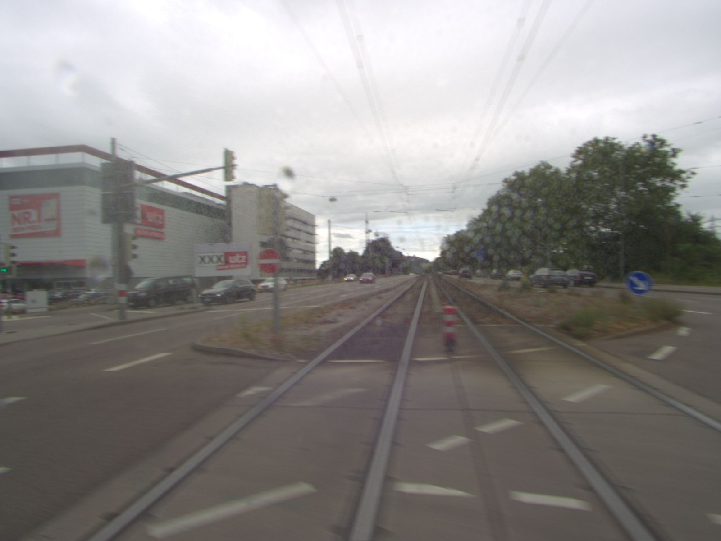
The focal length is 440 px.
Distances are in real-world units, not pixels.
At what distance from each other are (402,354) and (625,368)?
3495mm

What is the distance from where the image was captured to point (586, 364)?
6869mm

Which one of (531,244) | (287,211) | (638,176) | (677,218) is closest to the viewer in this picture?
(287,211)

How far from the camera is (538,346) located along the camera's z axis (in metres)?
8.55

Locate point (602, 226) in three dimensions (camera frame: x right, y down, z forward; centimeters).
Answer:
(2529, -434, 4604)

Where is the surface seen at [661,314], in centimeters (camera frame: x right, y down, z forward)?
(710, 100, 1035)

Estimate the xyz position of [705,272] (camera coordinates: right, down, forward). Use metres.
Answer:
(24.93, 0.12, 31.72)

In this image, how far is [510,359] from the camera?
23.9 feet

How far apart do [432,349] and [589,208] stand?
40.8m

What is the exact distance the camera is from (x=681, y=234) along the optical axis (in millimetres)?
37483

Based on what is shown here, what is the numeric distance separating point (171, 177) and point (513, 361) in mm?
14920

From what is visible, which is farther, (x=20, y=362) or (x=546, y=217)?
(x=546, y=217)

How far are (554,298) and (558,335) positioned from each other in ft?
38.3

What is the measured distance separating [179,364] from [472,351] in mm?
5136

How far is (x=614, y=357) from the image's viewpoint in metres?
7.29

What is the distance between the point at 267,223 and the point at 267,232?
7.9 inches

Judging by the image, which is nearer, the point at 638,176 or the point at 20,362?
the point at 20,362

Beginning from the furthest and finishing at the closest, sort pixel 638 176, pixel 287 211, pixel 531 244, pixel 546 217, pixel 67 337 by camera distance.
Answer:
pixel 531 244 → pixel 546 217 → pixel 638 176 → pixel 67 337 → pixel 287 211

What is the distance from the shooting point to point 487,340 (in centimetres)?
948

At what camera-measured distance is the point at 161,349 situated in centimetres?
933

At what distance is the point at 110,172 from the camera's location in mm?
18397

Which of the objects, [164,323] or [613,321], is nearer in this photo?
[613,321]

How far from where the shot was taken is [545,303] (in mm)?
18610
